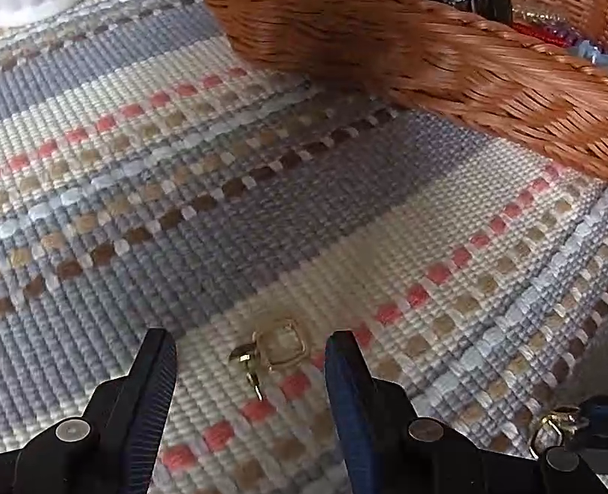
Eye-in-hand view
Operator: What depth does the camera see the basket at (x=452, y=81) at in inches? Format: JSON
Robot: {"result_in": 6.9}
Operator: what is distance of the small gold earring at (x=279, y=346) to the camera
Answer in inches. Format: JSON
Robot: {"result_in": 5.3}
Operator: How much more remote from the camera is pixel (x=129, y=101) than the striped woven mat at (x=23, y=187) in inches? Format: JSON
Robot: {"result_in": 1.2}
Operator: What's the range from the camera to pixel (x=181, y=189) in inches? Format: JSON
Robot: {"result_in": 6.2}
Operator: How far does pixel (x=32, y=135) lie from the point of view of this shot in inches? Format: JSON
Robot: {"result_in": 6.3}
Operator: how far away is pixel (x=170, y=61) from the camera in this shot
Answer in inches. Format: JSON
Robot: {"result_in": 7.7}
